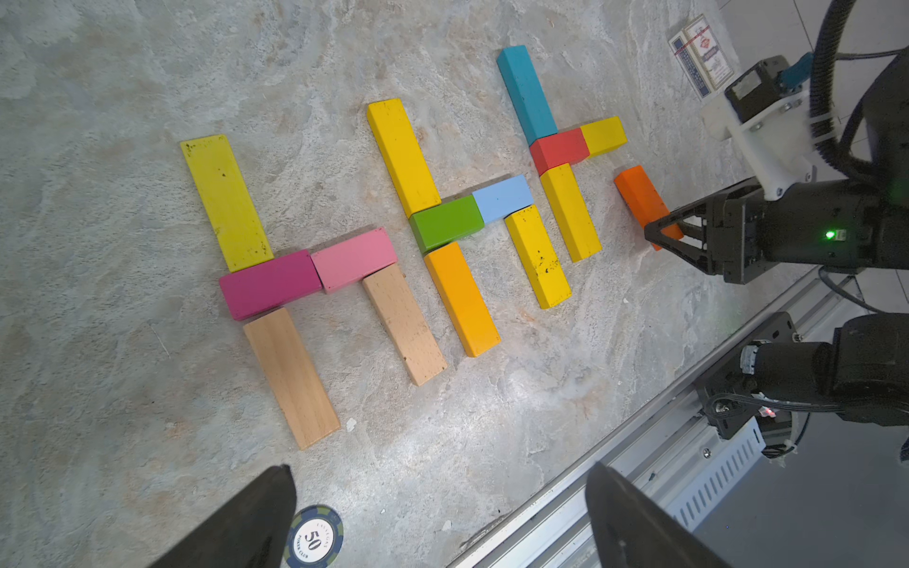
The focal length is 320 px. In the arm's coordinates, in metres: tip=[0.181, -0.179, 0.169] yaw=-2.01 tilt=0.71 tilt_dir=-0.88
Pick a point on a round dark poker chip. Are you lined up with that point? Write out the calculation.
Round dark poker chip: pixel (313, 536)
Where the gripper would land if lowered vertically: (369, 402)
Gap right in the image ≈ -0.035 m
Gap up in the image ≈ -0.083 m
Image right, in the arm's axes = (cos(yaw), sin(yaw)) = (cos(-2.01), sin(-2.01)) = (-0.425, -0.905)
Image up, in the arm's axes = (-sin(yaw), cos(yaw)) = (0.905, -0.425)
Move = gap right × image right + gap up × image up = -0.035 × (-0.425, -0.905) + (-0.083) × (0.905, -0.425) = (-0.060, 0.067) m
New position = tip + move = (0.181, -0.179) + (-0.060, 0.067) = (0.121, -0.112) m
Distance to move = √((-0.060)² + 0.067²) = 0.090 m
Lined up (within 0.02 m)? 0.090 ≥ 0.02, so no
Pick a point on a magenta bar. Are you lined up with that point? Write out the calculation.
Magenta bar: pixel (269, 285)
Where the gripper would land if lowered vertically: (369, 402)
Gap right in the image ≈ -0.072 m
Gap up in the image ≈ 0.079 m
Image right, in the arm's axes = (cos(yaw), sin(yaw)) = (cos(-2.01), sin(-2.01)) = (-0.425, -0.905)
Image up, in the arm's axes = (-sin(yaw), cos(yaw)) = (0.905, -0.425)
Move = gap right × image right + gap up × image up = -0.072 × (-0.425, -0.905) + 0.079 × (0.905, -0.425) = (0.102, 0.032) m
New position = tip + move = (0.181, -0.179) + (0.102, 0.032) = (0.283, -0.147) m
Distance to move = √(0.102² + 0.032²) = 0.107 m
Lined up (within 0.02 m)? 0.107 ≥ 0.02, so no
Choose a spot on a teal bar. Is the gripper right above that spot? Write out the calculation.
Teal bar: pixel (526, 93)
Where the gripper would land if lowered vertically: (369, 402)
Gap right in the image ≈ 0.145 m
Gap up in the image ≈ 0.276 m
Image right, in the arm's axes = (cos(yaw), sin(yaw)) = (cos(-2.01), sin(-2.01)) = (-0.425, -0.905)
Image up, in the arm's axes = (-sin(yaw), cos(yaw)) = (0.905, -0.425)
Move = gap right × image right + gap up × image up = 0.145 × (-0.425, -0.905) + 0.276 × (0.905, -0.425) = (0.188, -0.249) m
New position = tip + move = (0.181, -0.179) + (0.188, -0.249) = (0.369, -0.428) m
Distance to move = √(0.188² + (-0.249)²) = 0.312 m
Lined up (within 0.02 m)? 0.312 ≥ 0.02, so no
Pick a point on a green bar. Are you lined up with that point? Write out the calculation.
Green bar: pixel (445, 223)
Where the gripper would land if lowered vertically: (369, 402)
Gap right in the image ≈ 0.059 m
Gap up in the image ≈ 0.137 m
Image right, in the arm's axes = (cos(yaw), sin(yaw)) = (cos(-2.01), sin(-2.01)) = (-0.425, -0.905)
Image up, in the arm's axes = (-sin(yaw), cos(yaw)) = (0.905, -0.425)
Move = gap right × image right + gap up × image up = 0.059 × (-0.425, -0.905) + 0.137 × (0.905, -0.425) = (0.099, -0.112) m
New position = tip + move = (0.181, -0.179) + (0.099, -0.112) = (0.280, -0.291) m
Distance to move = √(0.099² + (-0.112)²) = 0.149 m
Lined up (within 0.02 m)? 0.149 ≥ 0.02, so no
